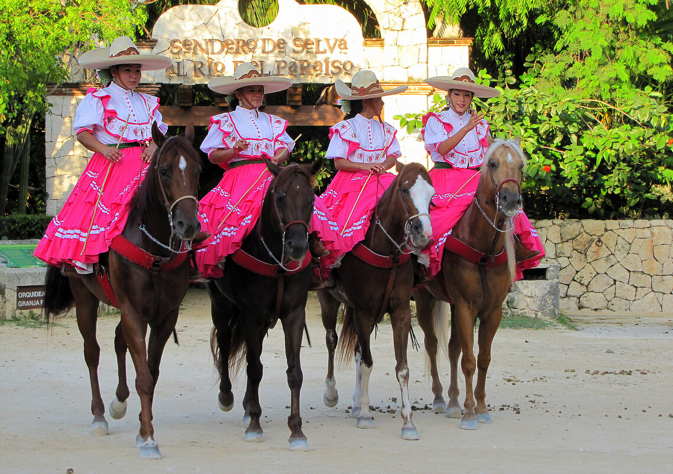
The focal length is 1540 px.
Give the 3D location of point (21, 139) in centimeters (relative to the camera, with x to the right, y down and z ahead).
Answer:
(-630, -195, 3084)

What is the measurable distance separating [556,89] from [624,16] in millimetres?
1747

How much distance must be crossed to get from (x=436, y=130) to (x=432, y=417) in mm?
2579

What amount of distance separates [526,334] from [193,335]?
478 centimetres

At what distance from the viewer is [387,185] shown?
44.6 ft

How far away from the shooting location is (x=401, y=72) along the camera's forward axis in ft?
82.4

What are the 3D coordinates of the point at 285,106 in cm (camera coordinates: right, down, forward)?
(-88, -224, 2659)

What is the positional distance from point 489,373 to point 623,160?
10.8m

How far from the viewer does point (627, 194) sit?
88.5ft

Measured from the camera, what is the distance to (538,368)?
17.4m

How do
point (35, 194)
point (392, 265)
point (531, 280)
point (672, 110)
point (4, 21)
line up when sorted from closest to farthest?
point (392, 265)
point (4, 21)
point (531, 280)
point (672, 110)
point (35, 194)

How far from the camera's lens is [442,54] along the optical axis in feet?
82.9

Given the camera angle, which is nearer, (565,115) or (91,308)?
(91,308)

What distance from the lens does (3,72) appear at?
19219 mm

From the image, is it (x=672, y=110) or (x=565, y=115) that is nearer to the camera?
(x=565, y=115)

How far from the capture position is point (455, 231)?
13023mm

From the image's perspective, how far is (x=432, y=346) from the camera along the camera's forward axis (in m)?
14.6

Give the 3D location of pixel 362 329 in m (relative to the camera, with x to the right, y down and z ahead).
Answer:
(0.21, 0.76, 12.62)

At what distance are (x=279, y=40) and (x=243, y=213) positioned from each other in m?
13.6

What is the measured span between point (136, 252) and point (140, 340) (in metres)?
0.61

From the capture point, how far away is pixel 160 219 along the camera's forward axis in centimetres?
1059

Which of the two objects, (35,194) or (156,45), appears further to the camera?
(35,194)

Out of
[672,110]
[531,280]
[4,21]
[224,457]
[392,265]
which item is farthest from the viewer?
[672,110]
